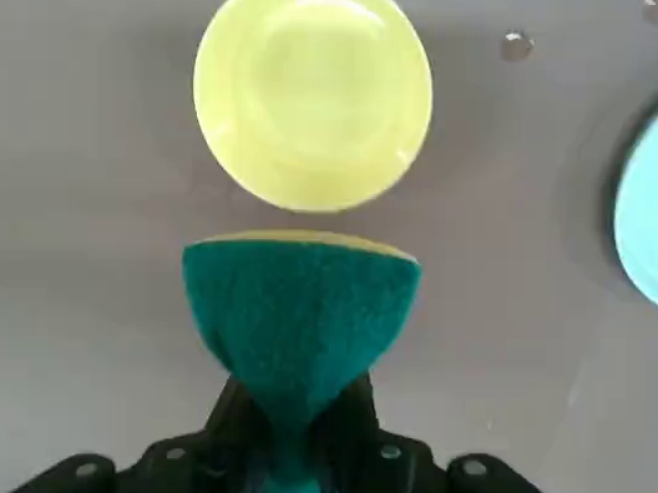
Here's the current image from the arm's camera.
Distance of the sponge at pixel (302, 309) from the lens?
0.121 m
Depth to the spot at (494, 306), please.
0.342 m
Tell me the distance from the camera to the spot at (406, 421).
0.403 m
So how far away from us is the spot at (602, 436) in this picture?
0.395 m
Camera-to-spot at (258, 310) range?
0.122 m
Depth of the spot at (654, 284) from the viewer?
0.310 m
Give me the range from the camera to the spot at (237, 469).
0.106 m
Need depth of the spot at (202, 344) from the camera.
0.381 m
